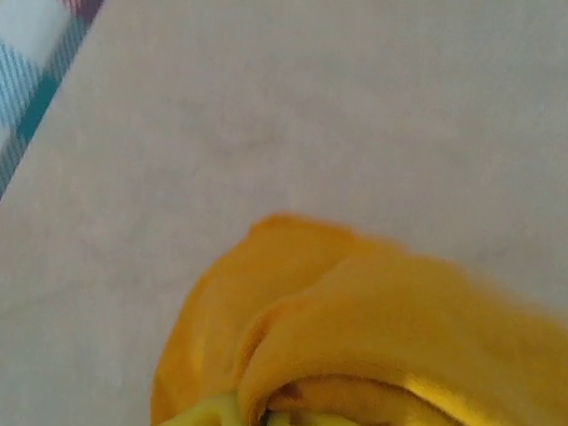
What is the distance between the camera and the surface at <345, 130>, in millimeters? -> 387mm
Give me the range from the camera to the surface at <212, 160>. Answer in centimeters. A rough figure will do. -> 43cm
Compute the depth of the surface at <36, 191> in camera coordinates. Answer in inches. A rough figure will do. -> 21in
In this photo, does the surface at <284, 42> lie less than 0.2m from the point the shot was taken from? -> no
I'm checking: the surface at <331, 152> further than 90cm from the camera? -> no
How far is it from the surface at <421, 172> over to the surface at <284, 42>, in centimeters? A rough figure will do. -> 18cm
